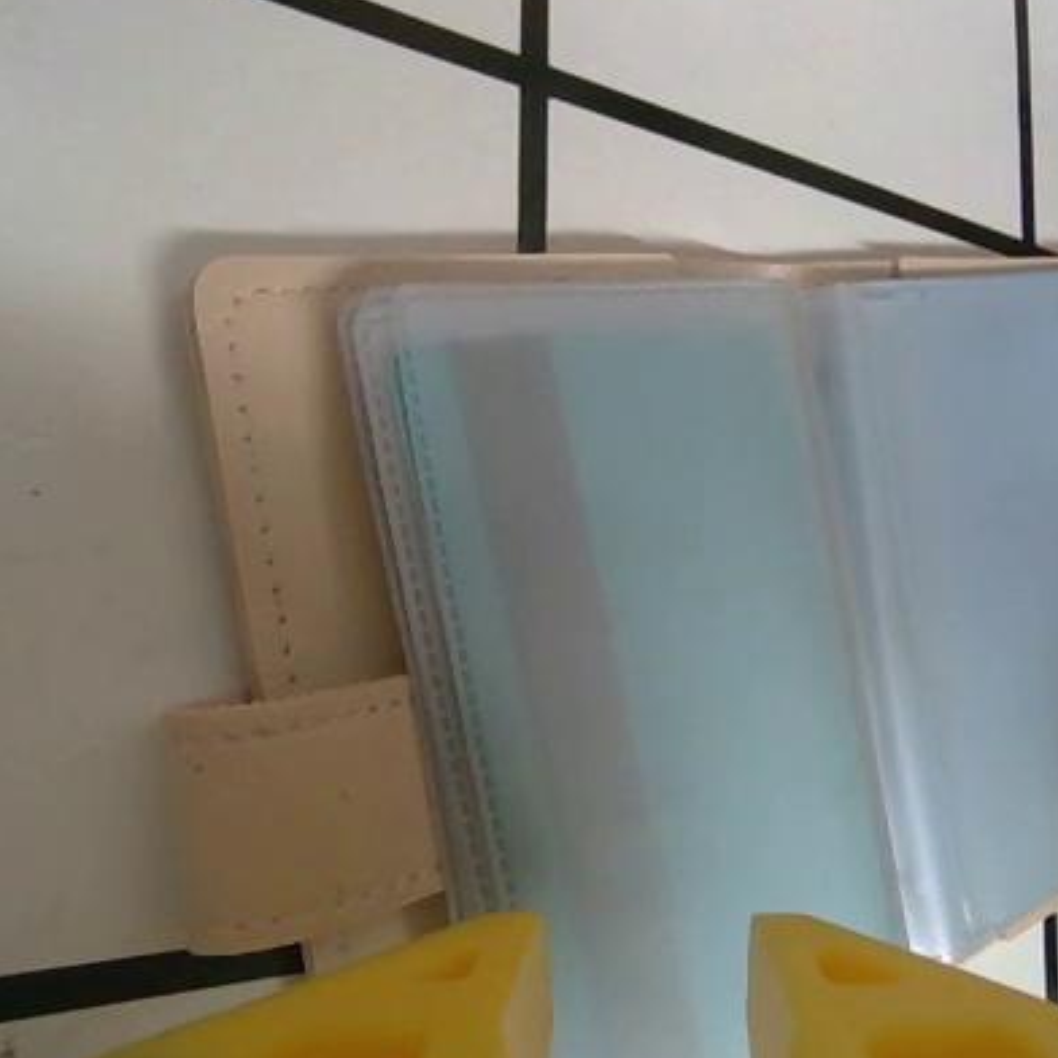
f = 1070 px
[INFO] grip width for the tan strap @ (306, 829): 0.023 meters
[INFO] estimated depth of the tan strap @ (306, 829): 0.102 meters
